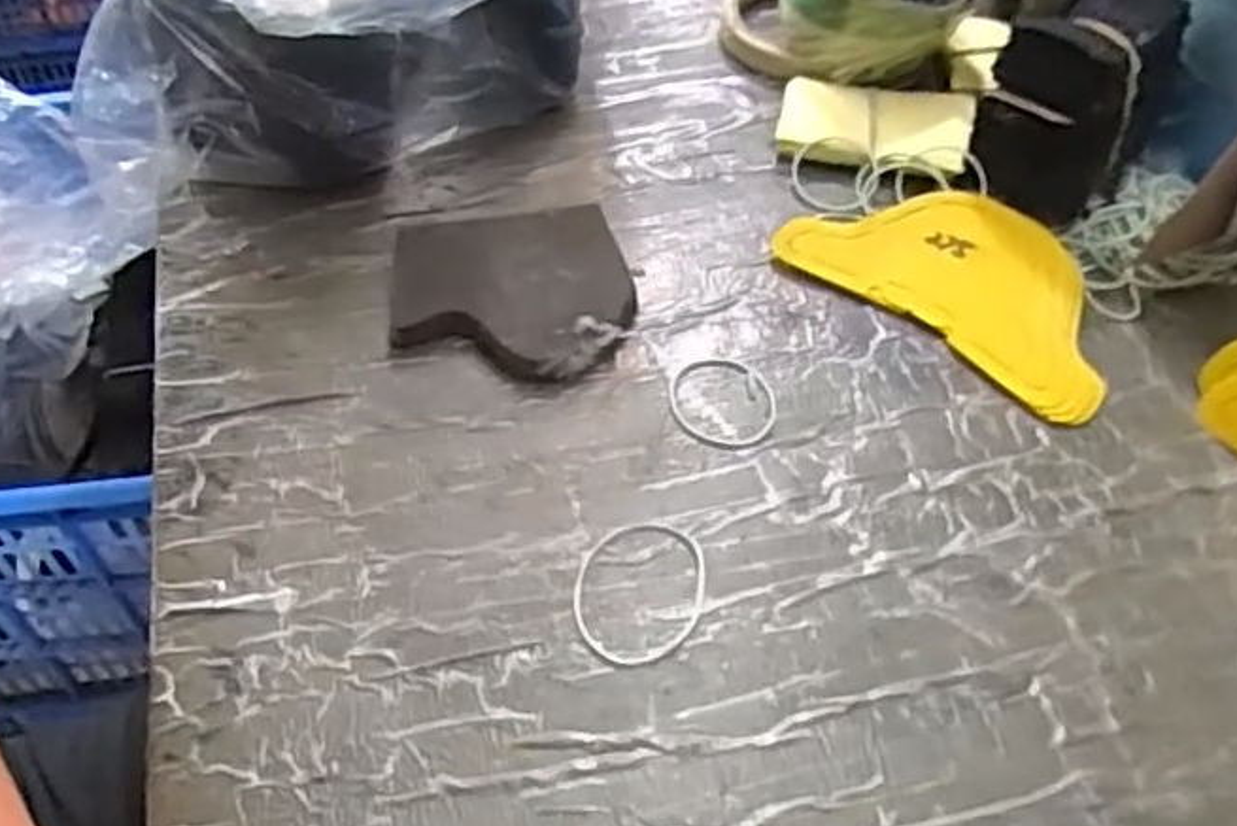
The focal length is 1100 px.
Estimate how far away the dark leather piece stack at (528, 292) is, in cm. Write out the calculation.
Opposite edges: (388, 292), (637, 292)
True span ≈ 11.4 cm
Span in the image = 637 - 388 = 249 px
Depth = focal length × true span / span in the image = 1100 × 11.4 / 249 = 50.4 cm
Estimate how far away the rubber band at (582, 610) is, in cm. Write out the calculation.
Opposite edges: (638, 523), (638, 668)
True span ≈ 5.4 cm
Span in the image = 668 - 523 = 145 px
Depth = focal length × true span / span in the image = 1100 × 5.4 / 145 = 41.0 cm
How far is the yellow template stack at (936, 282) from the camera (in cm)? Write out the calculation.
Opposite edges: (791, 219), (1103, 405)
True span ≈ 16.6 cm
Span in the image = √((1103 - 791)² + (405 - 219)²) = 363 px
Depth = focal length × true span / span in the image = 1100 × 16.6 / 363 = 50.3 cm
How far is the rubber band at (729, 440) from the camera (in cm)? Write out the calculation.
Opposite edges: (668, 404), (778, 404)
True span ≈ 4.7 cm
Span in the image = 778 - 668 = 110 px
Depth = focal length × true span / span in the image = 1100 × 4.7 / 110 = 47.0 cm
